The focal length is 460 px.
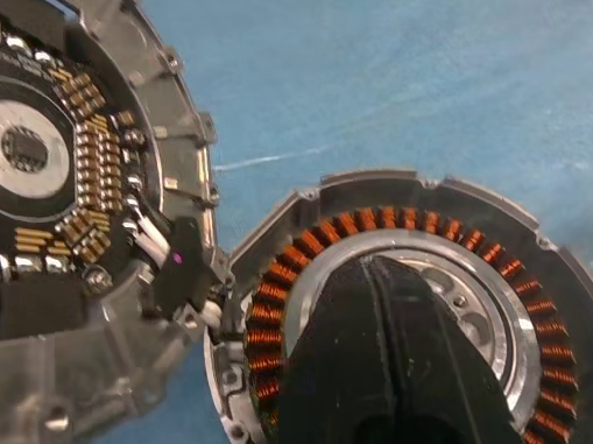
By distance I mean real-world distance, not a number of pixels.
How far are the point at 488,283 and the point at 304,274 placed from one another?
1.82 inches

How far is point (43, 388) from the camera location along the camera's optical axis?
0.06 m

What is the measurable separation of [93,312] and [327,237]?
0.06 meters

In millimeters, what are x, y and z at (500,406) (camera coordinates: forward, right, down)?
(59, 27, 25)

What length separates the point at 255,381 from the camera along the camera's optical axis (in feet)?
0.32

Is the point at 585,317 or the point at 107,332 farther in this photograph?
the point at 585,317

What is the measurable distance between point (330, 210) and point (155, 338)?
6.1 cm

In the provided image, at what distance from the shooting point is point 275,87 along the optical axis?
21.0 cm

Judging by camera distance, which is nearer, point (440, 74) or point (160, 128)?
point (160, 128)

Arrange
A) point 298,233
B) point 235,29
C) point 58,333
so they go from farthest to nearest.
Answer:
point 235,29 → point 298,233 → point 58,333

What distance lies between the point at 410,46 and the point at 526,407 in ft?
0.64

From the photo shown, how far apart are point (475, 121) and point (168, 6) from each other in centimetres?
17.5

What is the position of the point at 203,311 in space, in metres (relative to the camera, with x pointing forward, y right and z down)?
(0.098, -0.019, 0.019)

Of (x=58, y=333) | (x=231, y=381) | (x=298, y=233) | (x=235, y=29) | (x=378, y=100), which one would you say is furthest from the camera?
(x=235, y=29)

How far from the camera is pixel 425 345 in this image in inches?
2.55

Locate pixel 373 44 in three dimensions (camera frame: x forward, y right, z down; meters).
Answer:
(0.236, 0.040, -0.092)

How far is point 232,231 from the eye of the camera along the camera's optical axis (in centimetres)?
15.7

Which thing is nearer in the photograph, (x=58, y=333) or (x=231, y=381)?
(x=58, y=333)

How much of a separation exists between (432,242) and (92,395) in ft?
0.29

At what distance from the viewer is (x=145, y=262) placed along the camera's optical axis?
0.09 metres

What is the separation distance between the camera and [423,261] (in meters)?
0.12

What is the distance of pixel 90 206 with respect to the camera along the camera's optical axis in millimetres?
85

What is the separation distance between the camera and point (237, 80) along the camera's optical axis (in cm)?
21.2
